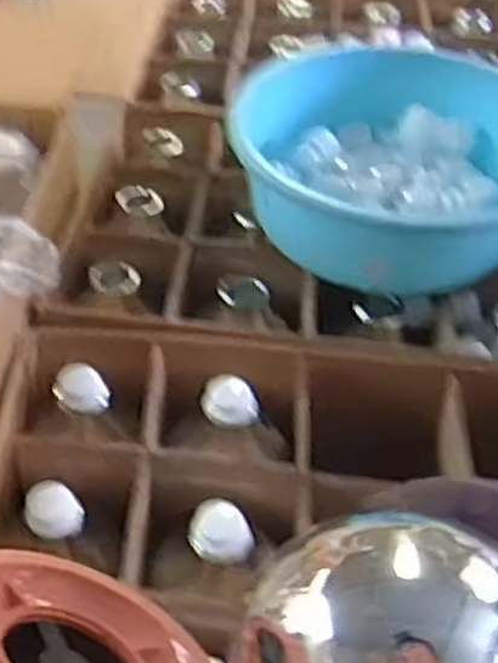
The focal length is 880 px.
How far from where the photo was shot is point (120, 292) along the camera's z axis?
1000 millimetres

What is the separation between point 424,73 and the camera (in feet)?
3.63

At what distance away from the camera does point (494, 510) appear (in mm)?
415

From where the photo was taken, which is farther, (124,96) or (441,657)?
(124,96)

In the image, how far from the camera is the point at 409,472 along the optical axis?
0.94 m

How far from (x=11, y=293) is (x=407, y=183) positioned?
1.582 ft

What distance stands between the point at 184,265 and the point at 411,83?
36.6 cm

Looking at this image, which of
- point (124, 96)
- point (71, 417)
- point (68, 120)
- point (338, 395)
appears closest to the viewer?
point (71, 417)

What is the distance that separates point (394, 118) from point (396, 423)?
1.353 feet

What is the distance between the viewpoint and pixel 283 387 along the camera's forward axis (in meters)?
0.92

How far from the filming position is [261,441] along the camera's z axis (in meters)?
0.88

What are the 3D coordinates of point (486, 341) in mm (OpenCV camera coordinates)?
(252, 12, 984)

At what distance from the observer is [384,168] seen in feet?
3.59

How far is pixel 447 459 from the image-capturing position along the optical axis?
0.89 metres

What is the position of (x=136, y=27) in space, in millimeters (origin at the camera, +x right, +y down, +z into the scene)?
(-165, -445, 1299)

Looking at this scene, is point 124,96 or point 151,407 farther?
point 124,96

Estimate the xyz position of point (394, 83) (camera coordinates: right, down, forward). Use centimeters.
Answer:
(17.5, -30.3, 112.0)

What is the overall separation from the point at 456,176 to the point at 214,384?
43.5 cm

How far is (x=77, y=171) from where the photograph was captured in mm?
1117

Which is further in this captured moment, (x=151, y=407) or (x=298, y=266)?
(x=298, y=266)

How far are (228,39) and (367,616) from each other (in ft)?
4.03

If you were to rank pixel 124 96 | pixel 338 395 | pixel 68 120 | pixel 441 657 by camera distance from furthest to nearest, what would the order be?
pixel 124 96 > pixel 68 120 > pixel 338 395 > pixel 441 657

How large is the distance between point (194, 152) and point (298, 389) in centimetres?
46.0
